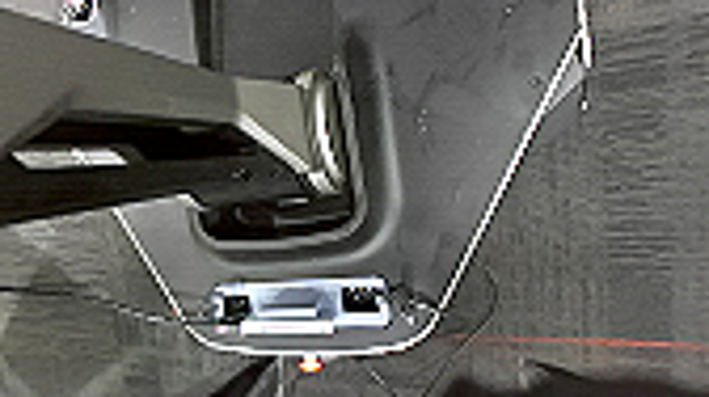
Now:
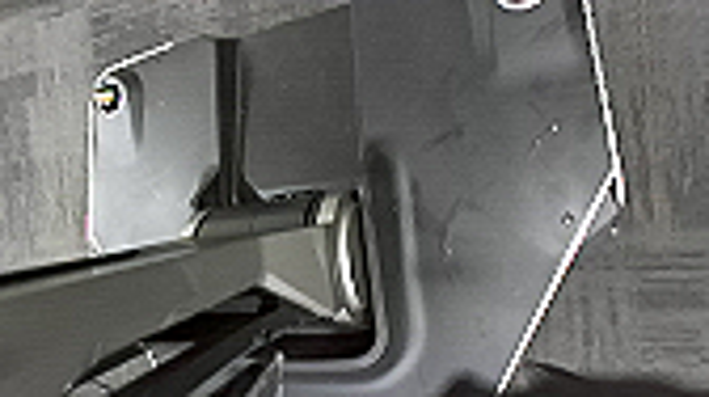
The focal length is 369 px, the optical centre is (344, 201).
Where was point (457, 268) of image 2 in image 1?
[432, 140]
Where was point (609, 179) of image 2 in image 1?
[576, 41]
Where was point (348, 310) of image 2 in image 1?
[326, 174]
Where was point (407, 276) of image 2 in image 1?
[385, 153]
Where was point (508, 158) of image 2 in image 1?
[480, 29]
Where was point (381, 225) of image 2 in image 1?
[359, 107]
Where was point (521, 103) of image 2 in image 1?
out of view
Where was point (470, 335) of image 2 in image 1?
[445, 202]
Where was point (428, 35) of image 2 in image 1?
out of view
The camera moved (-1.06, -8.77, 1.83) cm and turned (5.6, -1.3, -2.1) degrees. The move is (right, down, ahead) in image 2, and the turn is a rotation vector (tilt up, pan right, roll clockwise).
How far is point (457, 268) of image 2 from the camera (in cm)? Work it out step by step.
Same point in image 1: (432, 140)
Lens distortion: small
Corrected for the turn = (432, 140) rotated by (-5.6, 1.3, 2.1) degrees = (441, 180)
Disparity in y = 180 - 268 = -88 px
Pixels from centre = 180 - 201 = -21 px
Depth = (focal length × move down - pixels from centre × move ahead) / disparity = (369 × (-8.77) - (-21) × 1.83) / (-88) = (-3236.13 - (-38.43)) / (-88) = -3197.7 / (-88) = 36.3 cm
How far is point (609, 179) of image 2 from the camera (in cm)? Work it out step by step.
Same point in image 1: (576, 41)
Lens distortion: small
Corrected for the turn = (576, 41) rotated by (-5.6, 1.3, 2.1) degrees = (584, 89)
Disparity in y = 89 - 179 = -90 px
Pixels from centre = 89 - 201 = -112 px
Depth = (focal length × move down - pixels from centre × move ahead) / disparity = (369 × (-8.77) - (-112) × 1.83) / (-90) = (-3236.13 - (-204.96)) / (-90) = -3031.17 / (-90) = 33.7 cm
